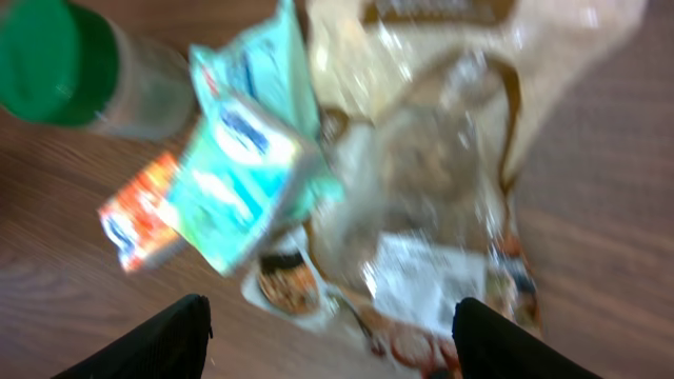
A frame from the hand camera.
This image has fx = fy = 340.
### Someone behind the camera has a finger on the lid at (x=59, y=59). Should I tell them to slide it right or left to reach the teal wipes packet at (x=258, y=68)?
Right.

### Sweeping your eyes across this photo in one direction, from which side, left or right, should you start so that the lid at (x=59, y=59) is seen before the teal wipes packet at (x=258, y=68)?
Left.

